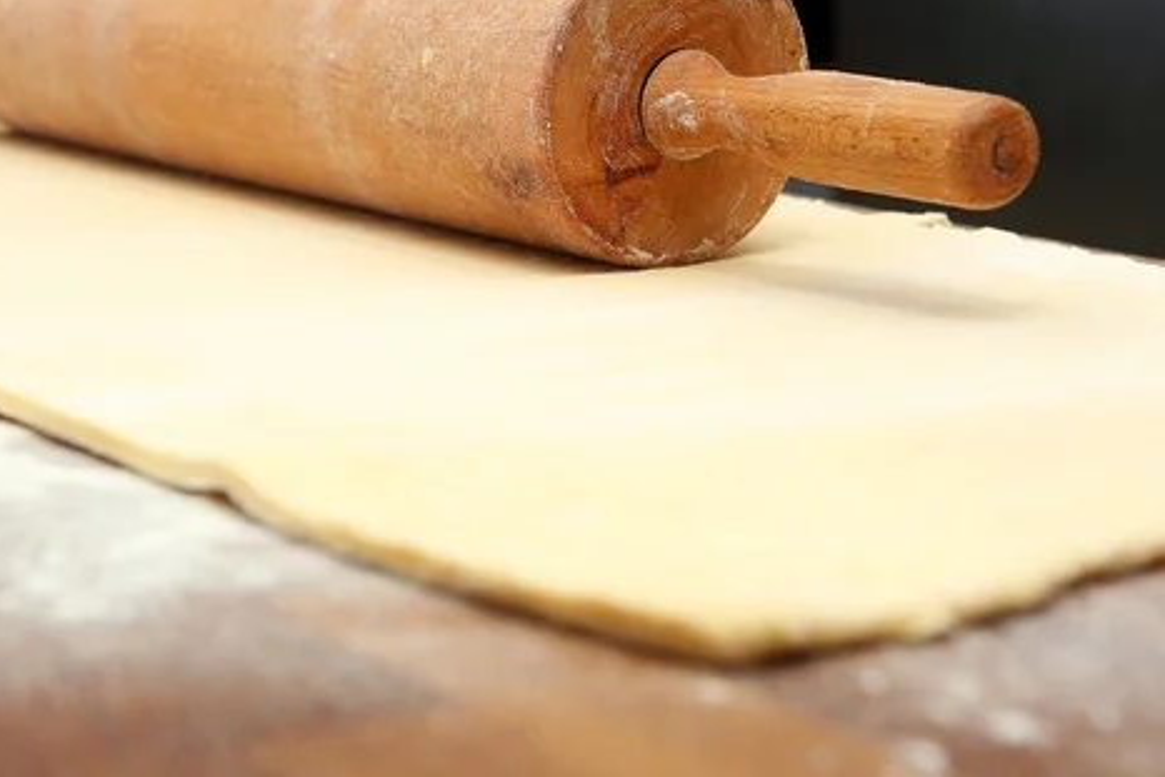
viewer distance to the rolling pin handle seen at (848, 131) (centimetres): 78.0
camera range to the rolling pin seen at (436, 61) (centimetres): 85.3
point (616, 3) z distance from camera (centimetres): 82.4
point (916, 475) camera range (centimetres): 64.6
